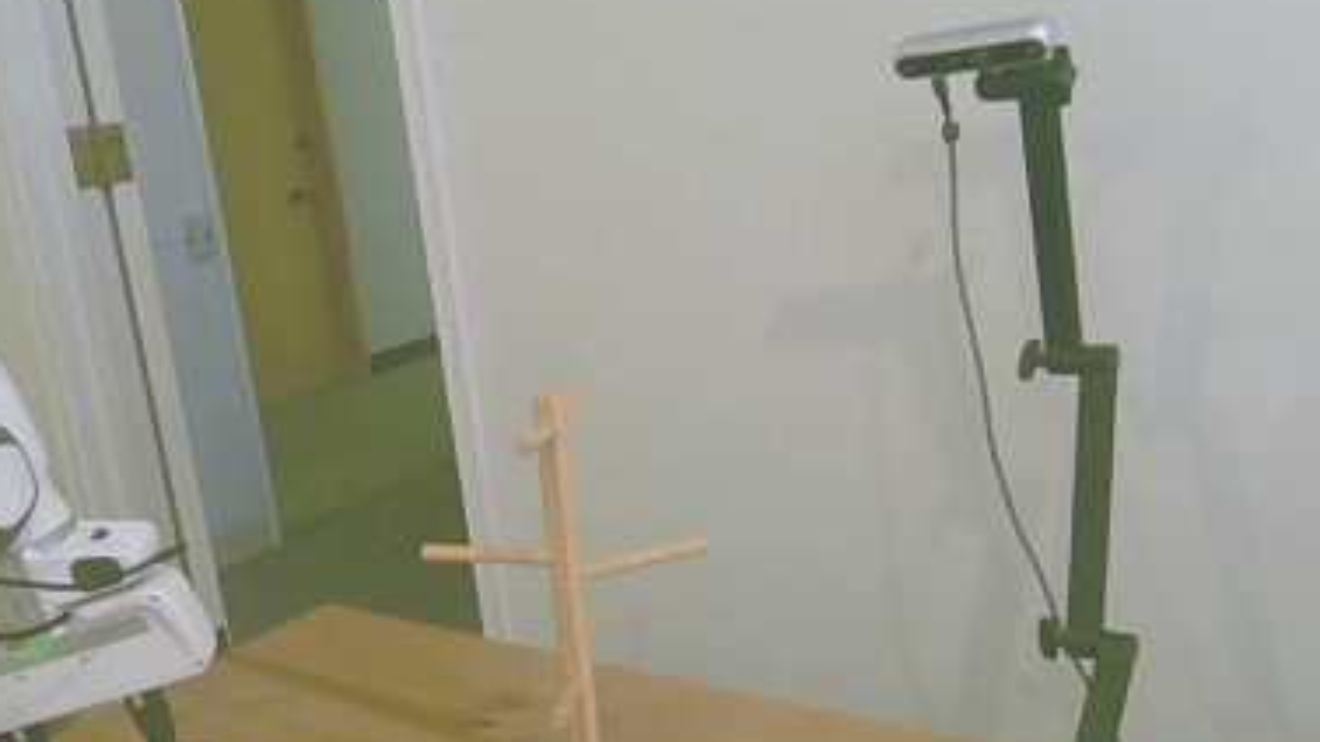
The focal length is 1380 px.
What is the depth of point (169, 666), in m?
0.911
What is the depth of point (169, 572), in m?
0.914
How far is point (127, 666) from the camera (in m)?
0.910
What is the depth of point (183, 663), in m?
0.911
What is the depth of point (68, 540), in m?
0.886
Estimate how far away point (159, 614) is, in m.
0.898
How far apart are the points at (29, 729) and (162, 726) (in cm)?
8.8
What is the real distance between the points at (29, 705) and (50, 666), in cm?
3.2
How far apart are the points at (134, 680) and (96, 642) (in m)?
0.036
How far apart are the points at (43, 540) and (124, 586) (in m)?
0.057
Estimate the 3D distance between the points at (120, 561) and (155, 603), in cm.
3.8
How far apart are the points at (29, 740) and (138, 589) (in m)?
0.142
